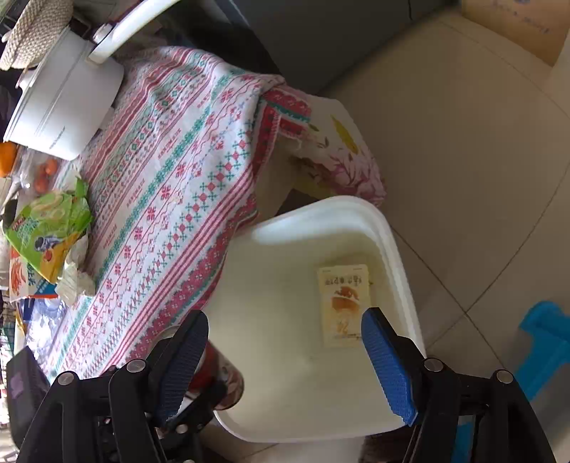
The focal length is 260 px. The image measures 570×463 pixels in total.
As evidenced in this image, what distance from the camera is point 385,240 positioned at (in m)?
0.219

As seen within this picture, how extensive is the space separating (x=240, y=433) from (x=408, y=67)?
774 millimetres

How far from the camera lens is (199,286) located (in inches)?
9.72

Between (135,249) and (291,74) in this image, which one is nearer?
(135,249)

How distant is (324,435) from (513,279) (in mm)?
452

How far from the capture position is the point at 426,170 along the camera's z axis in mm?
464

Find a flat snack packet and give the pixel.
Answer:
[344, 306]

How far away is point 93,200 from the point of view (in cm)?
32.2

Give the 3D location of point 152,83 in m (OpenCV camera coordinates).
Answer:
(-0.199, -0.232, 0.308)

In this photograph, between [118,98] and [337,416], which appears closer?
[337,416]

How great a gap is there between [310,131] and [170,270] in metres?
0.196

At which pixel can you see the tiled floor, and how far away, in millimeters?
(463, 142), 443 millimeters

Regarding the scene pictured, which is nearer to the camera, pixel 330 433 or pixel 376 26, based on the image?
pixel 330 433

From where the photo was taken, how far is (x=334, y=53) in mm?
439

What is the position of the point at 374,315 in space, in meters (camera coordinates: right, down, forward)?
(0.031, 0.027, 0.088)

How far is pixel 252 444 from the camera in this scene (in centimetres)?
49.4

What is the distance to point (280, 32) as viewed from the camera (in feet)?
1.128

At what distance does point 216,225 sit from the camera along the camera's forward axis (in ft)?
0.728

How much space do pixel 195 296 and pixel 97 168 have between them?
284mm
